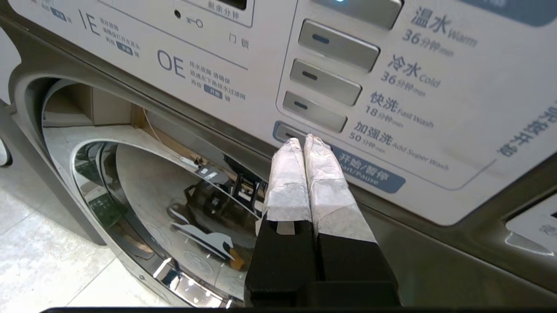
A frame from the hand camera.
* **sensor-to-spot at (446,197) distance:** 13.9cm
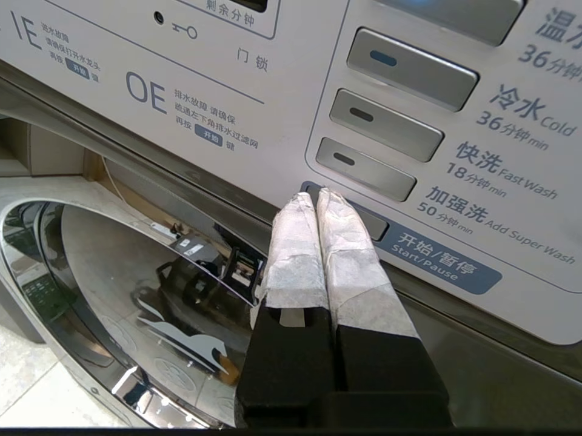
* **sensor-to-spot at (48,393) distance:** 84.7cm
